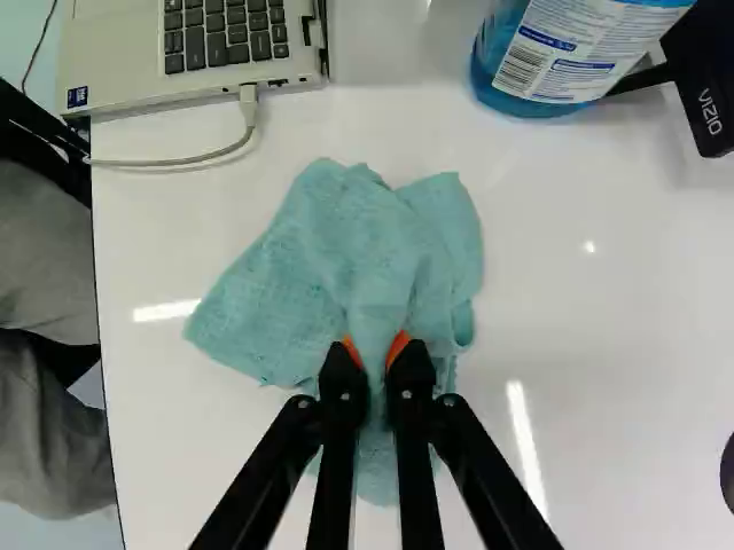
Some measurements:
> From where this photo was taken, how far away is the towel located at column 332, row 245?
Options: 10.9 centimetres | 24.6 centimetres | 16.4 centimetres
16.4 centimetres
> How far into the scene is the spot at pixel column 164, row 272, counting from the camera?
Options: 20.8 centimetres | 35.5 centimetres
20.8 centimetres
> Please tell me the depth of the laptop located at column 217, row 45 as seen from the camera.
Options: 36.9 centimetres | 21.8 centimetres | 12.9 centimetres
21.8 centimetres
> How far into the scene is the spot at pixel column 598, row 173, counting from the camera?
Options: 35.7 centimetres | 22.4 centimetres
22.4 centimetres
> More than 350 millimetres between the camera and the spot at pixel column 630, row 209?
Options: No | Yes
No
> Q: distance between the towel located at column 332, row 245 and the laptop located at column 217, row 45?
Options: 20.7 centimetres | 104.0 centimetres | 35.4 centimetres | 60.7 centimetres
20.7 centimetres
